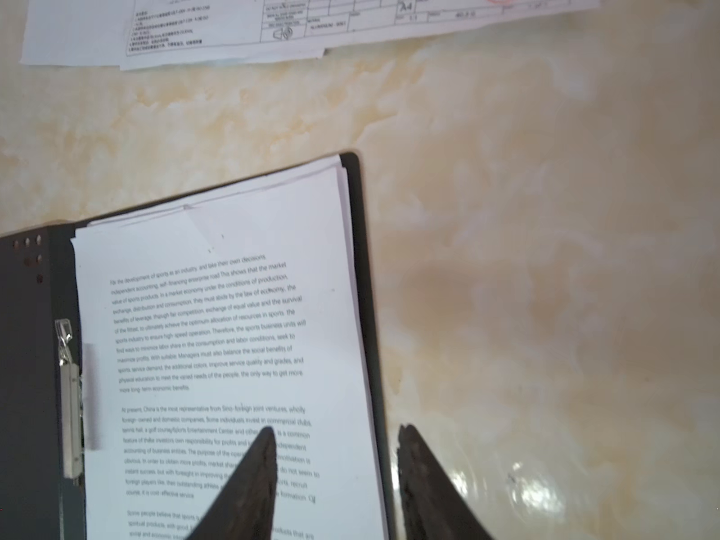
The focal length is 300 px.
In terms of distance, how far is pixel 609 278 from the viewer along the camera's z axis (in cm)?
13.9

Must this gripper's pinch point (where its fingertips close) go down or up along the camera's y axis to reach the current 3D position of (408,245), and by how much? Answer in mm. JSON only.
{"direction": "up", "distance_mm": 62}

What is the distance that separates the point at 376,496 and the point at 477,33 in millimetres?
223

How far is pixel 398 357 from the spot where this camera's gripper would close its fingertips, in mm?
72

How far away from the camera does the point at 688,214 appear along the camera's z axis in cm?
13.4

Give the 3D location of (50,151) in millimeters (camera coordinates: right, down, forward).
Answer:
(-261, -94, 235)

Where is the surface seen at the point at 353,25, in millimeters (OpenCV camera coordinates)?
(-4, -129, 171)

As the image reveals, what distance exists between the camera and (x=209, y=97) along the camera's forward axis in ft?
0.641

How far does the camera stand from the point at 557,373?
0.469ft

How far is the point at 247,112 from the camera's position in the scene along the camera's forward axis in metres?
0.187

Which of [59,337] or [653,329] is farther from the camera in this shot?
[59,337]

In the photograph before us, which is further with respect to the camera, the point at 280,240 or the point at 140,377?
the point at 140,377

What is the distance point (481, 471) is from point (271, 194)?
6.79 inches

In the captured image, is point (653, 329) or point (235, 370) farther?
point (235, 370)

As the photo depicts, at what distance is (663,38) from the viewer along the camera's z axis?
0.451 feet

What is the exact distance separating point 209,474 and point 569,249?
229 mm

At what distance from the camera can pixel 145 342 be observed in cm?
19.5

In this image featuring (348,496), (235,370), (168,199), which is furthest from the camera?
(168,199)

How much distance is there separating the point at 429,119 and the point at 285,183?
0.084m

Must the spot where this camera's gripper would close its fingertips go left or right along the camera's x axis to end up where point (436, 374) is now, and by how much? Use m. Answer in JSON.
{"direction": "right", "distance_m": 0.046}

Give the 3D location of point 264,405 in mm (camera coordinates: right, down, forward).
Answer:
(-56, 74, 172)

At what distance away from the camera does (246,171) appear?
7.32 inches

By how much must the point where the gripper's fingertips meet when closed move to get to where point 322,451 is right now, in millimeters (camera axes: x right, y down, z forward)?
(-12, 41, 68)

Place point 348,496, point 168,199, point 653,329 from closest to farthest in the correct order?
point 653,329
point 348,496
point 168,199

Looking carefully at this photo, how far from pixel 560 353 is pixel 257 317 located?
0.505 feet

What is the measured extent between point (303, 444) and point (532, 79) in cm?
20.7

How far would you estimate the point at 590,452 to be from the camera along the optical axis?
13.9 cm
